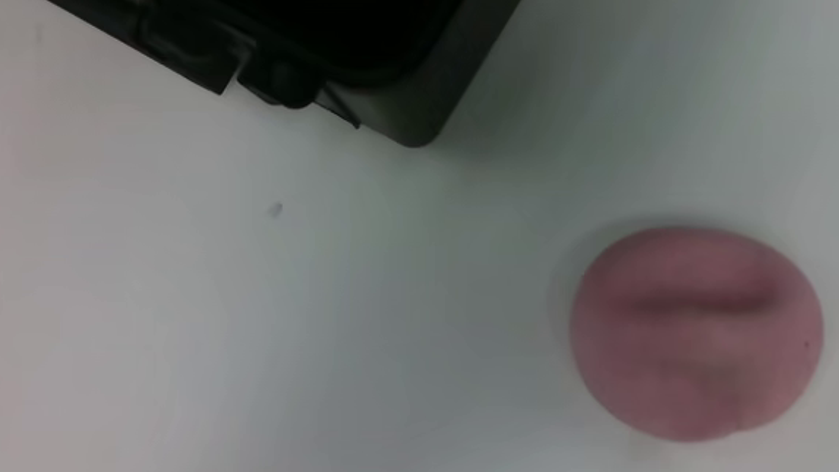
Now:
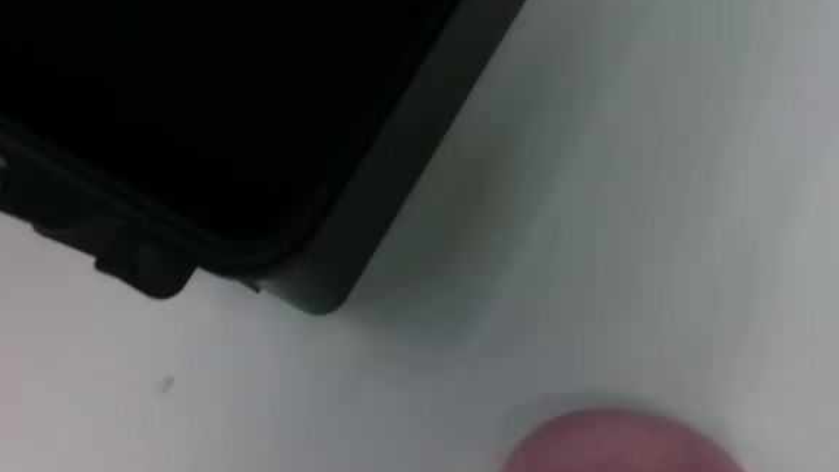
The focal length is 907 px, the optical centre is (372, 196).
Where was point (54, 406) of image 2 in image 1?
[175, 234]
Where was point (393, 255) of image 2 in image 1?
[478, 93]
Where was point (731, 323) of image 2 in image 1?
[796, 147]
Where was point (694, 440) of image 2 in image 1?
[760, 247]
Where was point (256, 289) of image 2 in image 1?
[356, 124]
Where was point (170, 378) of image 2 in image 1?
[277, 208]
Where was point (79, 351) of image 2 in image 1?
[194, 185]
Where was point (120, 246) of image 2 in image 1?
[256, 65]
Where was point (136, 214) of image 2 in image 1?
[269, 35]
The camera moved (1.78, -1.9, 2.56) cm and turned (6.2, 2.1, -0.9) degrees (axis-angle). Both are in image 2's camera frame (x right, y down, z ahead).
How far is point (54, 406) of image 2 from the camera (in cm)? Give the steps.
Match in image 1: (175, 234)
Lens distortion: small
With the camera's turn undone = (175, 234) rotated by (-6.2, -2.1, 0.9) degrees = (136, 330)
Disparity in x = 136 - 54 = 82 px
Pixels from centre = 136 - 372 = -236 px
Depth = (focal length · move right - pixels from centre · move ahead) / disparity = (907 · 1.78 - (-236) · 2.56) / 82 = (1614.46 - (-604.16)) / 82 = 2218.62 / 82 = 27.1 cm
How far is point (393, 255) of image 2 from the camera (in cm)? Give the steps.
Match in image 1: (478, 93)
Lens distortion: small
With the camera's turn undone = (478, 93) rotated by (-6.2, -2.1, 0.9) degrees = (445, 193)
Disparity in y = 193 - 255 = -62 px
Pixels from centre = 193 - 196 = -3 px
Depth = (focal length · move down - pixels from centre · move ahead) / disparity = (907 · (-1.9) - (-3) · 2.56) / (-62) = (-1723.3 - (-7.68)) / (-62) = -1715.62 / (-62) = 27.7 cm
